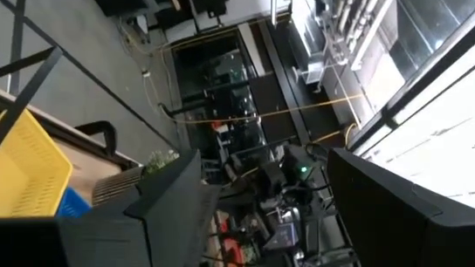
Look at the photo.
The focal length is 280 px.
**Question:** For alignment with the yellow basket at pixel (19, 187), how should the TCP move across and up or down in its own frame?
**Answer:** left: 29.3 centimetres, then down: 15.7 centimetres

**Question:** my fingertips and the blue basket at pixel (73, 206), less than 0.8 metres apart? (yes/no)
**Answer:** yes

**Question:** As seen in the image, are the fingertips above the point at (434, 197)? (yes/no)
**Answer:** yes

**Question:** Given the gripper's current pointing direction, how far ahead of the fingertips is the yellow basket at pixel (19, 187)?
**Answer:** 20.8 centimetres

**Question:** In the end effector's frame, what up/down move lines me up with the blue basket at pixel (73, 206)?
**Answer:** down: 20.4 centimetres

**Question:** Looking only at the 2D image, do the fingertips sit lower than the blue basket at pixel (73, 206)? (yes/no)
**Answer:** no

